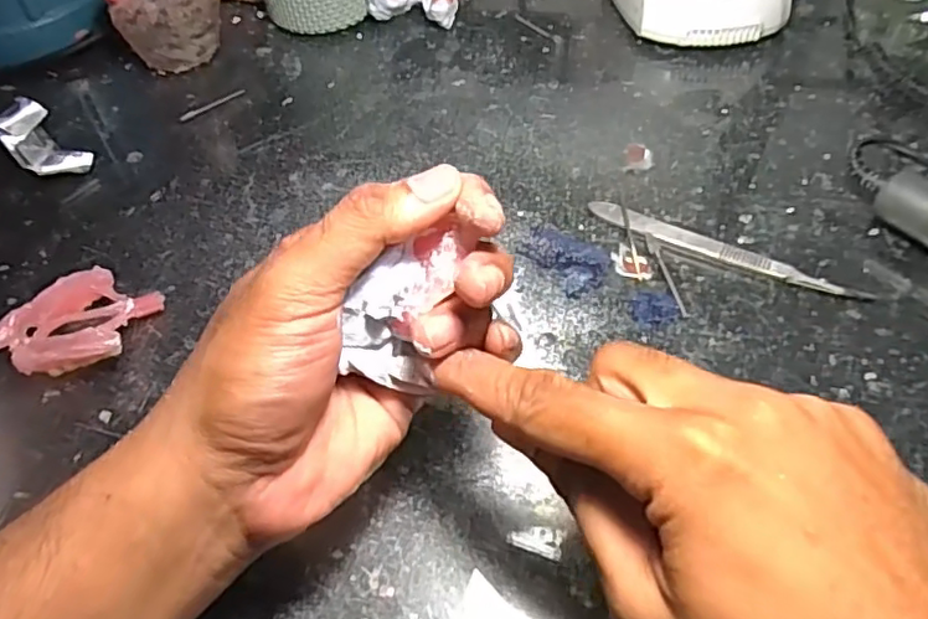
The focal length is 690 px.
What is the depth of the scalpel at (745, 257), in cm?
35.0
